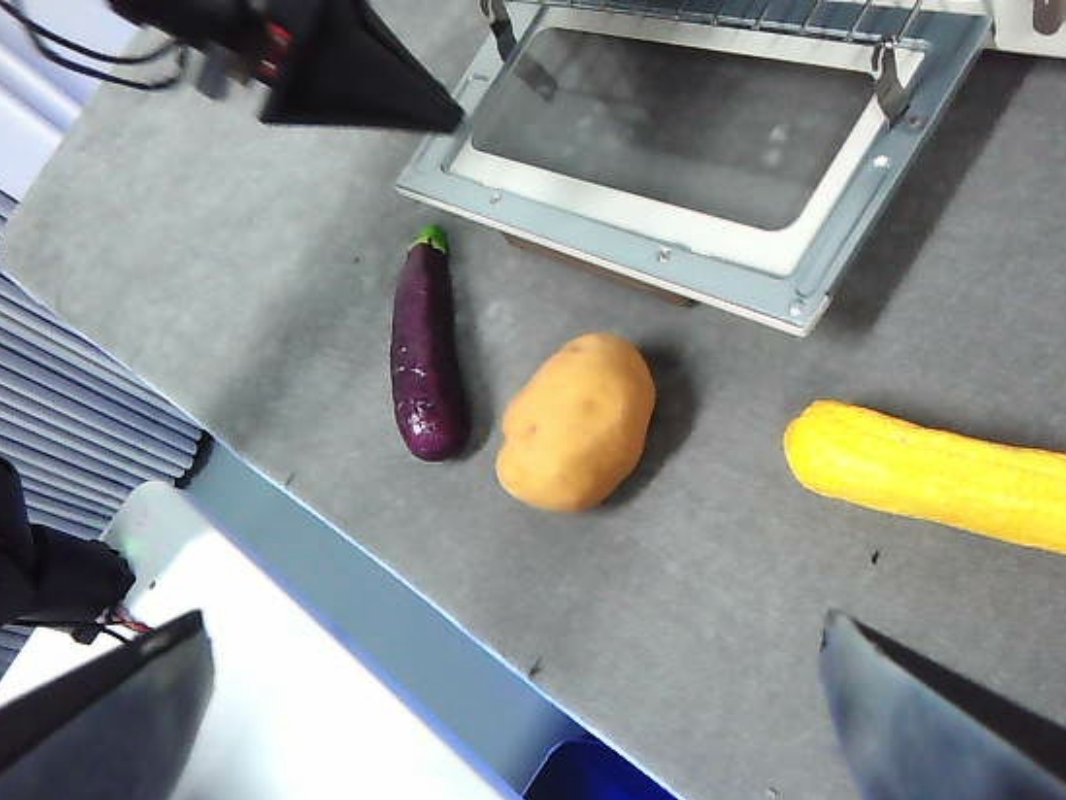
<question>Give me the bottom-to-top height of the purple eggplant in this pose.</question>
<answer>0.035 m</answer>
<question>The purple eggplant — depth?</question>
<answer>0.468 m</answer>
